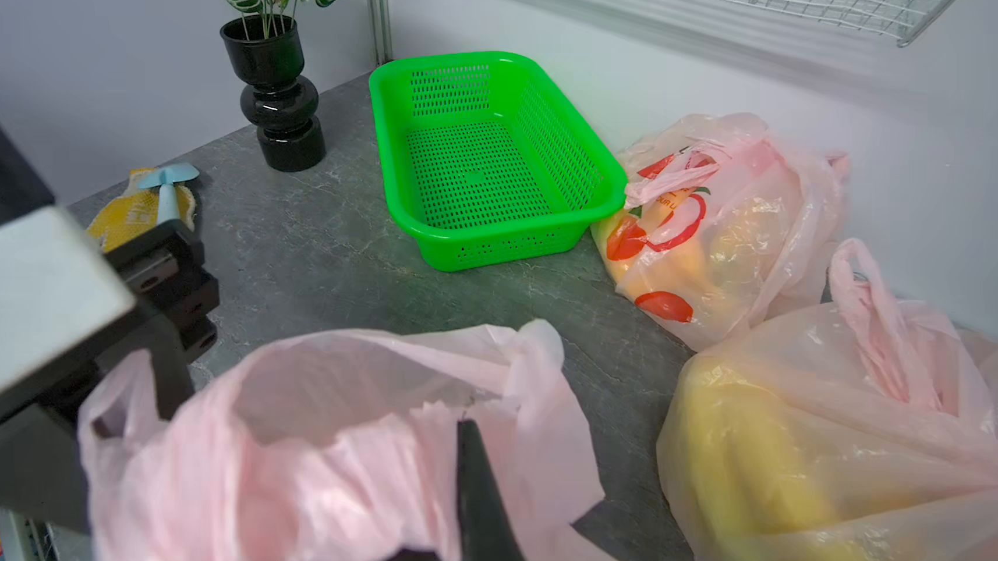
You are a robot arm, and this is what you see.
Please estimate the fingertips' distance from the thin pink plastic bag seen at (829,446).
A. 13.3 cm
B. 29.0 cm
C. 2.8 cm
D. 6.1 cm
Answer: B.
